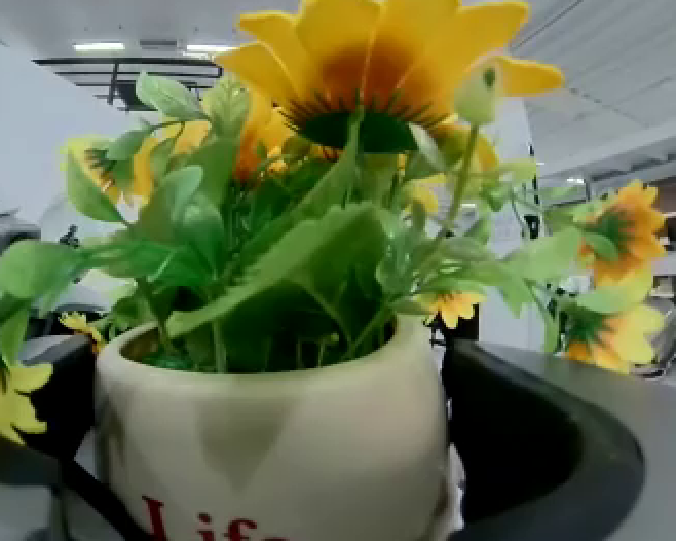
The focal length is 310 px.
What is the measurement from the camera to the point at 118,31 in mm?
3838

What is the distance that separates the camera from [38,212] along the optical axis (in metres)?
1.287

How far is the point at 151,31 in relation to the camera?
4.065 m

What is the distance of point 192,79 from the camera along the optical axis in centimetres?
300.3

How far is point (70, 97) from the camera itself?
1340 mm

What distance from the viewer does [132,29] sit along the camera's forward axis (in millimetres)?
3879

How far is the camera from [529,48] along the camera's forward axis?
5.599 feet

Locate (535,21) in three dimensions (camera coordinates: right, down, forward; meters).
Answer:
(1.318, -1.403, 1.416)

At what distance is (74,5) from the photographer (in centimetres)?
286.4

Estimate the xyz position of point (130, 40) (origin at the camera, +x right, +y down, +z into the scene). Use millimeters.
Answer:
(-4093, -4465, 4146)

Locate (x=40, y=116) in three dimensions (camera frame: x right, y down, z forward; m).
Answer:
(-1.886, -0.876, 1.239)

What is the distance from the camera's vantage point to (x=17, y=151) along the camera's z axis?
1.171 m
